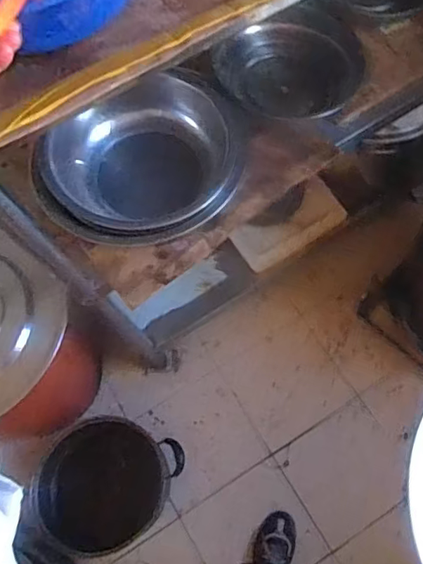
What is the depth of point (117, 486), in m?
1.282
